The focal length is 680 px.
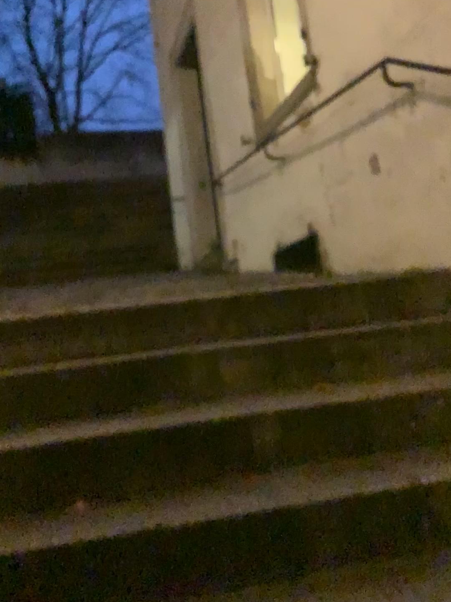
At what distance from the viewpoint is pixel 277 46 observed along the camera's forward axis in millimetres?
4732

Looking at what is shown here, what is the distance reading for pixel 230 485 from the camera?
1.74 metres

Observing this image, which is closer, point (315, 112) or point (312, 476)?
point (312, 476)

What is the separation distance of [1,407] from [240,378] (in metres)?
0.70

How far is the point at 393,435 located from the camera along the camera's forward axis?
1825 millimetres

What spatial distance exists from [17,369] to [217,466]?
766mm

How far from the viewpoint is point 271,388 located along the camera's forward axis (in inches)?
79.3

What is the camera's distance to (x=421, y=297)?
253cm

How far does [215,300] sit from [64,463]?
0.96 m

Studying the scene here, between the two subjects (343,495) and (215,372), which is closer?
(343,495)

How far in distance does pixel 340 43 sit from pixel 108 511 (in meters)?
2.47

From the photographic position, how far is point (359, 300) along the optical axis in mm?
2479

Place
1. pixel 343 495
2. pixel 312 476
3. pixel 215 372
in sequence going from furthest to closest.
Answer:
pixel 215 372
pixel 312 476
pixel 343 495

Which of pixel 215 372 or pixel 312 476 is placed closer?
pixel 312 476

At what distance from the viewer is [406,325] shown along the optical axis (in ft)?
7.55

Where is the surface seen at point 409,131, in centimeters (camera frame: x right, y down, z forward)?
(74, -69, 269)

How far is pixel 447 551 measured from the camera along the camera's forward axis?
1506 millimetres

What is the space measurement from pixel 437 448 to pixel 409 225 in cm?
122

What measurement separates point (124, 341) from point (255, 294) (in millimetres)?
537

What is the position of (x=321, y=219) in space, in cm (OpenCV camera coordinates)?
(52, -44, 365)

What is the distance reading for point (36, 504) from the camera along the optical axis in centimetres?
169

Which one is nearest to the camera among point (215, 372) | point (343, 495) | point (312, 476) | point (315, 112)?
point (343, 495)

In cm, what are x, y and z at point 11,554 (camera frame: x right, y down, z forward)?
(-43, 51, 140)
